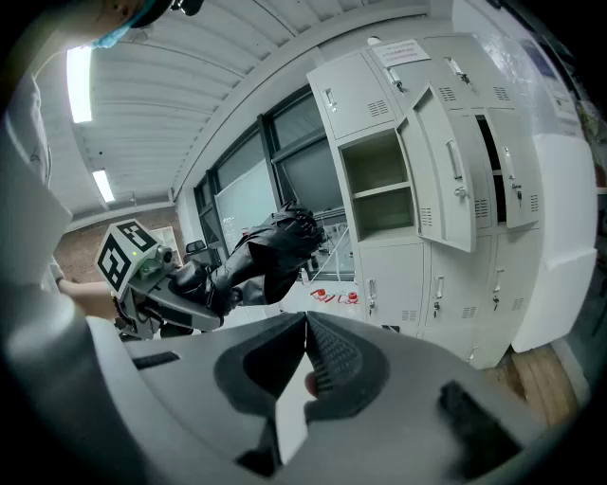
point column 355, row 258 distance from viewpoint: 62 cm.
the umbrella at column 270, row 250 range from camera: 17 cm.
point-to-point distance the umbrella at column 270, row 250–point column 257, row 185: 195 cm.
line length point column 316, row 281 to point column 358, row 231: 113 cm.
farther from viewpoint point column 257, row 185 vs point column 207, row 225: Point column 207, row 225.
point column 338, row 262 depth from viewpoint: 150 cm.
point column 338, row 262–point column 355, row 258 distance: 89 cm.
